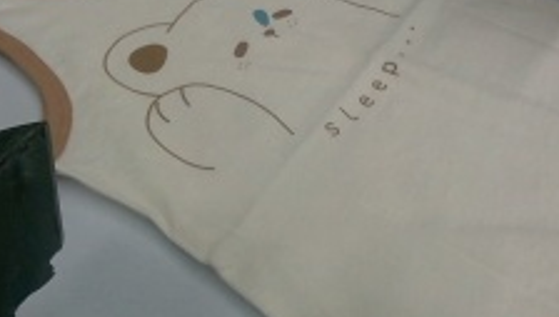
the surface at (x=233, y=258) depth estimate: 8.7 inches.
the surface at (x=532, y=208) depth estimate: 9.6 inches.
the surface at (x=210, y=41) depth estimate: 11.9 inches.
